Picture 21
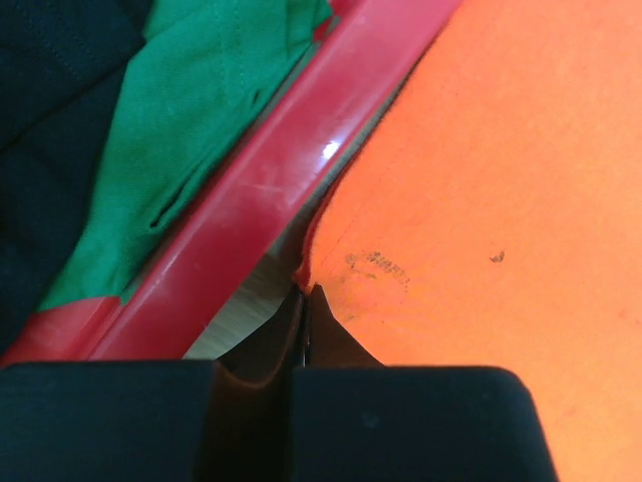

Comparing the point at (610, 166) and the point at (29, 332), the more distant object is the point at (610, 166).
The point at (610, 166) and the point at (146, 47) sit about 182 millimeters from each other.
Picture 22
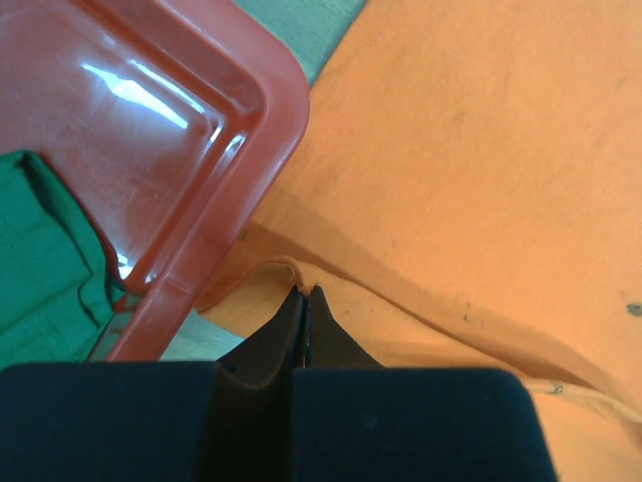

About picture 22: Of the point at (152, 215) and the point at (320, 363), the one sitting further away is the point at (152, 215).
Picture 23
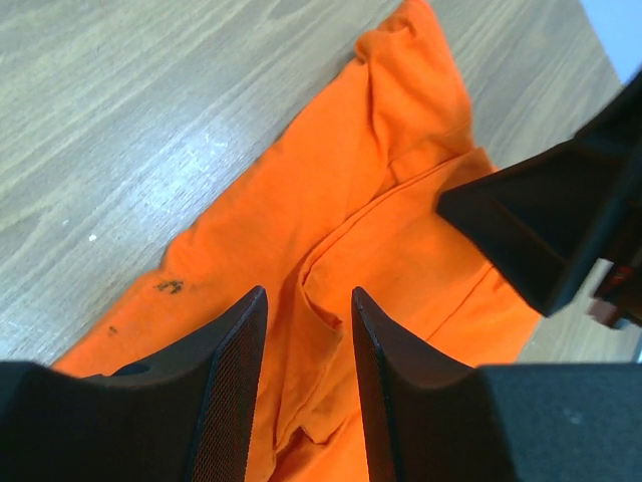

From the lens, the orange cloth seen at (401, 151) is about 210 millimeters away.
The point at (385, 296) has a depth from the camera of 206 millimeters.
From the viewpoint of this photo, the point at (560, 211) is 145 millimeters away.
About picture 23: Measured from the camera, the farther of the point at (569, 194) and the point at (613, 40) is the point at (613, 40).
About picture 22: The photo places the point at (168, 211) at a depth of 181 millimeters.
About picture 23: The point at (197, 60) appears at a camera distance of 184 millimeters.
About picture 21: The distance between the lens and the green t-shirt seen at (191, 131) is 127 millimeters.
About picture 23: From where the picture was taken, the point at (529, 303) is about 154 millimeters away.
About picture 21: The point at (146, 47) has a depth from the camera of 113 millimeters.
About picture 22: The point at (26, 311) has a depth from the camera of 167 millimeters.
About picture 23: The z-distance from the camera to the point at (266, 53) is 201 millimeters.
